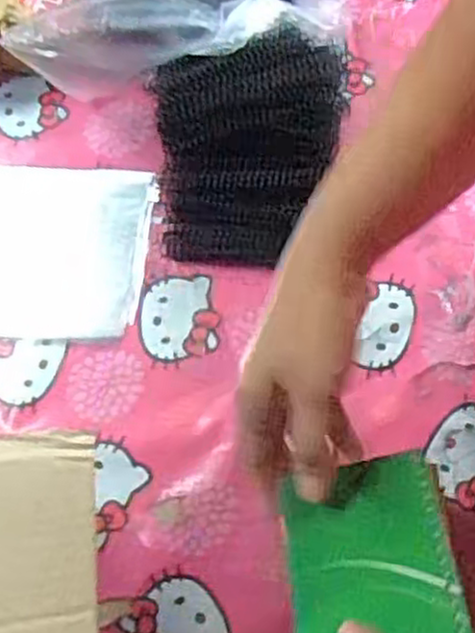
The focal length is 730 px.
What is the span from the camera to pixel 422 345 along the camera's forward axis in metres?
0.64

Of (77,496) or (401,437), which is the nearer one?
(77,496)

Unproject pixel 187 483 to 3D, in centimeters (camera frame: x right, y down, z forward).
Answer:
(-3.9, 13.7, 64.4)

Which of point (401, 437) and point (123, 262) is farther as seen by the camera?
point (123, 262)

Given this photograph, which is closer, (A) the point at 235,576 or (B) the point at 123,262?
(A) the point at 235,576

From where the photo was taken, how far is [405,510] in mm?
389

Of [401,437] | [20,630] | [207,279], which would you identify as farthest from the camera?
[207,279]

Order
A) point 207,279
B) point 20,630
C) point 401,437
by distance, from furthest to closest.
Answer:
point 207,279 > point 401,437 > point 20,630

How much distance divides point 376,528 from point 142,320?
14.08 inches

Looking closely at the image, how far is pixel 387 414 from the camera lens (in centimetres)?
62.4

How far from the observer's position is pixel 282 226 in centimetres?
67.6

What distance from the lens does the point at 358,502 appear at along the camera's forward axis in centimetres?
39.4

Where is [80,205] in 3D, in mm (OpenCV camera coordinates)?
(-151, -112, 728)

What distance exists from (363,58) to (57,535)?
1.758 feet

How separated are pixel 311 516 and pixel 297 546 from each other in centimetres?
1.7

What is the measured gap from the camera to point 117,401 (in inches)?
26.54

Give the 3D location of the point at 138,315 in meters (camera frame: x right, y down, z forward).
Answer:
(-0.088, -0.004, 0.693)

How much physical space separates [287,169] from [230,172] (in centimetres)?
5.2

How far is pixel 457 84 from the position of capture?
1.216 feet

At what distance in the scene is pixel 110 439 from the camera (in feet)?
2.18

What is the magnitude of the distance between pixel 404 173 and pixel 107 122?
44.2 cm

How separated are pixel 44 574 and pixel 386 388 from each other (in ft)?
1.09

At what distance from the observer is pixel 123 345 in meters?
0.69
